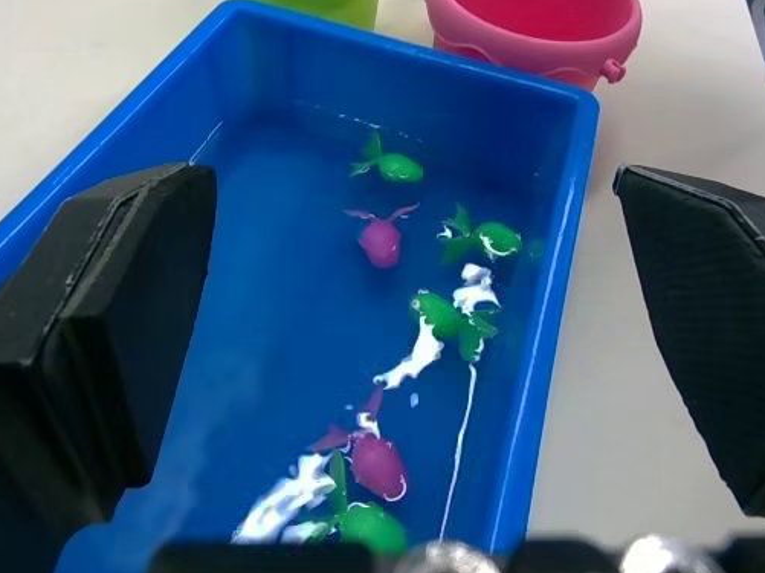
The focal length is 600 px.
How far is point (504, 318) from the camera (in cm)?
26.4
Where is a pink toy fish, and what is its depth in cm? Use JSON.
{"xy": [380, 237], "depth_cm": 28.4}
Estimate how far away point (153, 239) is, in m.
0.070
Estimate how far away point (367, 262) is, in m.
0.287
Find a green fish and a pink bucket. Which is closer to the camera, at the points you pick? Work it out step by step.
Green fish: at (493, 237), depth ≈ 29.7 cm
Pink bucket: at (530, 6), depth ≈ 37.2 cm
Depths: 29.7 < 37.2
Closer: green fish
